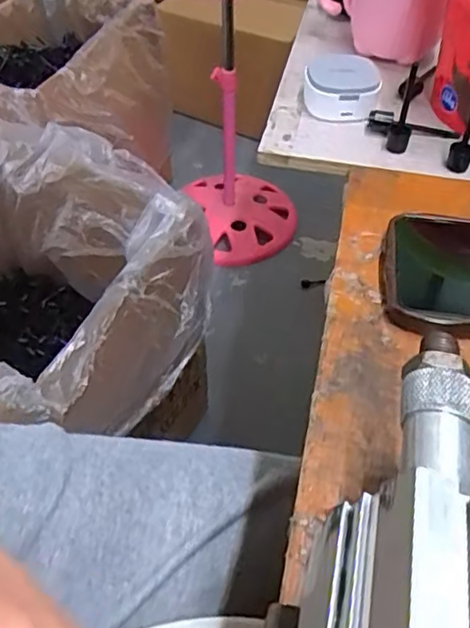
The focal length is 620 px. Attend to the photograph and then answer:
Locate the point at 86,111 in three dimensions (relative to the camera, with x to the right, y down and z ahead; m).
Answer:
(-0.265, -0.359, 1.067)

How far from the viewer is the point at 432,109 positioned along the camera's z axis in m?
0.45

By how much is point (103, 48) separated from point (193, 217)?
59.2 cm

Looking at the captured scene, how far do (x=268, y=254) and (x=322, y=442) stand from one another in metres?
1.09

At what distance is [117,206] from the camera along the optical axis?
79.3 cm

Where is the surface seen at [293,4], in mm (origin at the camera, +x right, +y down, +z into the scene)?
(149, -773, 1487)

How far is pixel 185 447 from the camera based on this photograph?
476mm

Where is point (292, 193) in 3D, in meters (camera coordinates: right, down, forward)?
(0.150, -0.313, 1.602)

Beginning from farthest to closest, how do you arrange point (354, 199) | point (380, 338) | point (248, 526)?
point (248, 526) → point (354, 199) → point (380, 338)

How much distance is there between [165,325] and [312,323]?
57.3cm

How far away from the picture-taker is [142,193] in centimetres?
76.7

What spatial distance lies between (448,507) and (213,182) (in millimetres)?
1357

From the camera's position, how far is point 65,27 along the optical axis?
4.318 ft

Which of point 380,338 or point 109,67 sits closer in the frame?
point 380,338

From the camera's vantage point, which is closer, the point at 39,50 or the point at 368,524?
the point at 368,524

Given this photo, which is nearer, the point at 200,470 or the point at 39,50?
the point at 200,470

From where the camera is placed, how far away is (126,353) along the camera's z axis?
0.66m

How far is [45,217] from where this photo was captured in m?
0.85

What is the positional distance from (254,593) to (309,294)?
903 mm

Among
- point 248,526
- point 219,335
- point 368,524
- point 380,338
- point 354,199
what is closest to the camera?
point 368,524

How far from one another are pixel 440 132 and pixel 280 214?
986 mm

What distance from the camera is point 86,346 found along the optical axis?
631 millimetres

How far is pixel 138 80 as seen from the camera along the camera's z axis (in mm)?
1225
